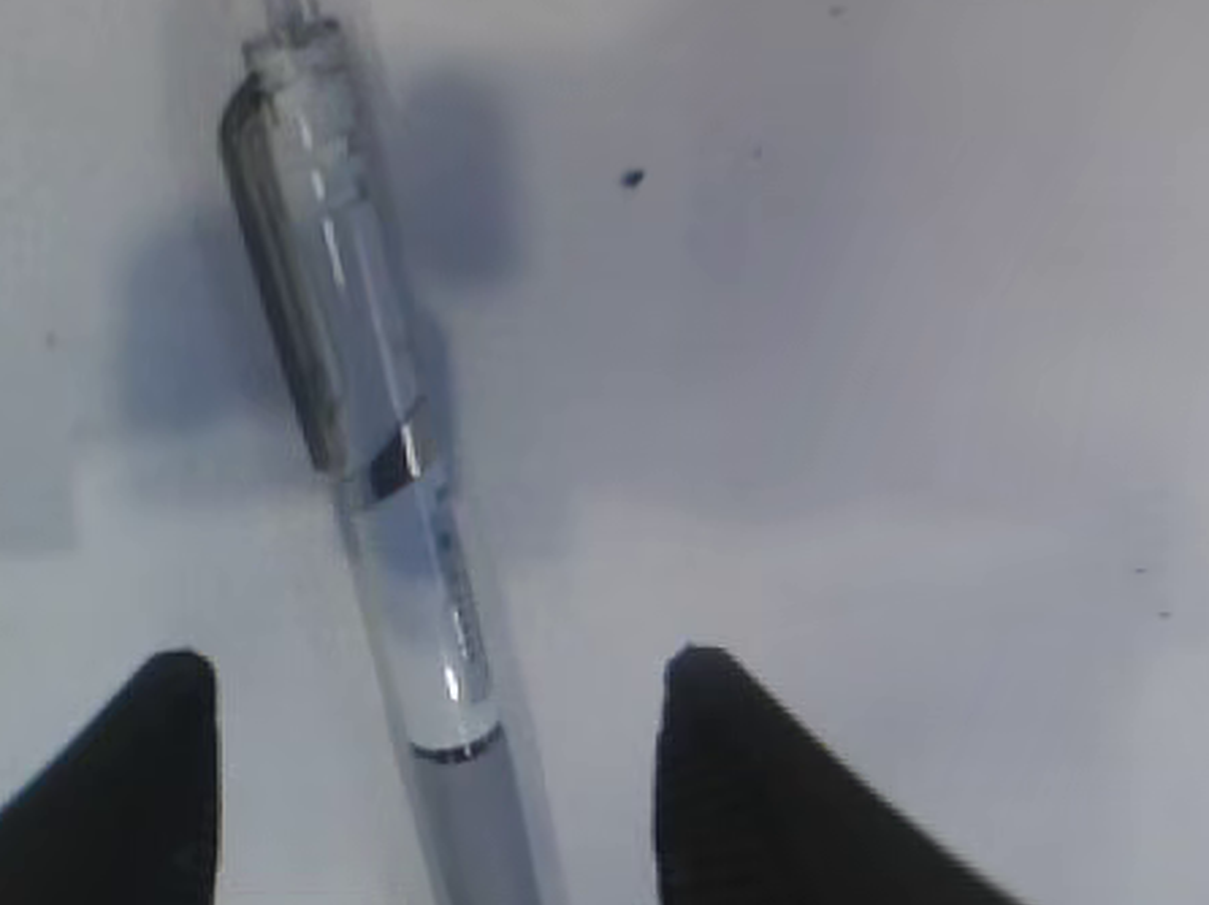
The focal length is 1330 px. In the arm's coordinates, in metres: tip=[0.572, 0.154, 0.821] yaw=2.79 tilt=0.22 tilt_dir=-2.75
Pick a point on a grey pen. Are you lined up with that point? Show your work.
Grey pen: pixel (310, 201)
Where the gripper would land: (390, 610)
Error right in the image ≈ -0.009 m
Error up in the image ≈ 0.046 m
Image right, in the arm's axes = (cos(yaw), sin(yaw)) = (cos(2.79), sin(2.79)) = (-0.939, 0.344)
Image up, in the arm's axes = (-sin(yaw), cos(yaw)) = (-0.344, -0.939)
Move = error right × image right + error up × image up = -0.009 × (-0.939, 0.344) + 0.046 × (-0.344, -0.939) = (-0.007, -0.046) m
Target = tip + move = (0.572, 0.154) + (-0.007, -0.046) = (0.565, 0.108) m
Distance to move = √((-0.007)² + (-0.046)²) = 0.047 m
Lined up (within 0.02 m)? 0.047 ≥ 0.02, so no
